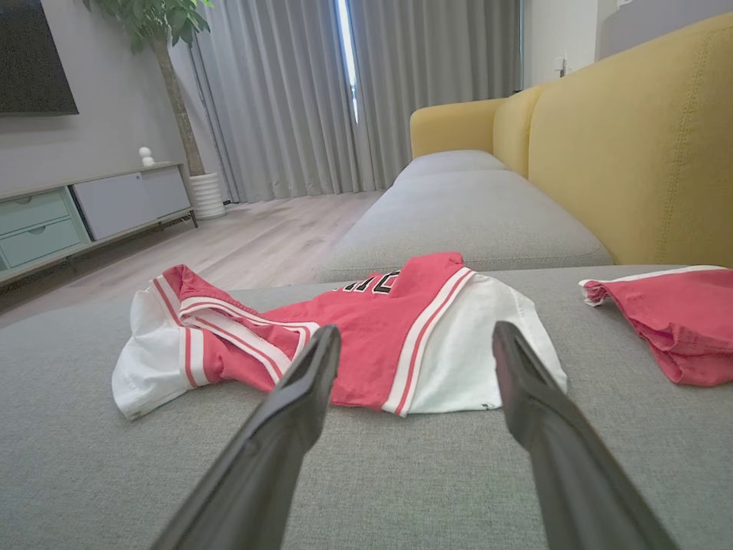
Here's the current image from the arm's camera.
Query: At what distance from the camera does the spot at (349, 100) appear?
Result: 3634 millimetres
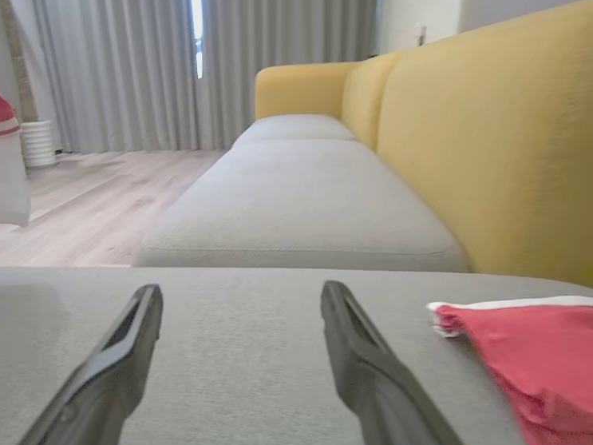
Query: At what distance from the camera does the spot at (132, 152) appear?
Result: 3705 millimetres
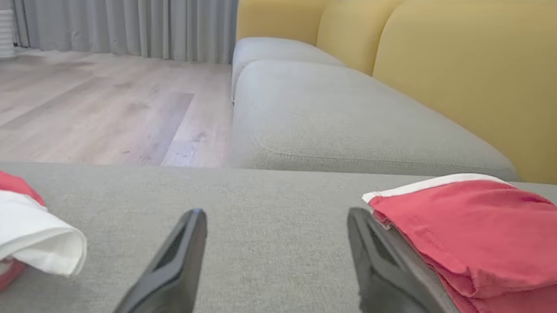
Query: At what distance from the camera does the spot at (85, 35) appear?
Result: 3440 millimetres
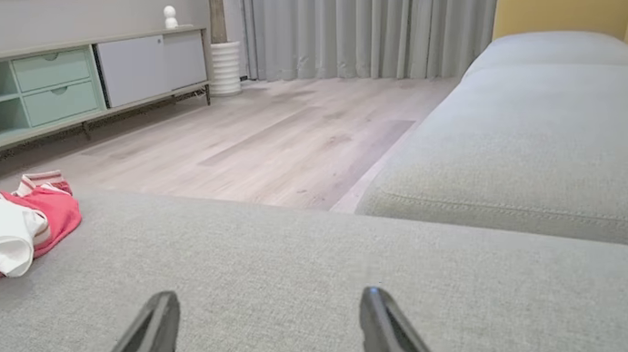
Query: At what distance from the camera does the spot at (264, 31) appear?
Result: 4053 millimetres
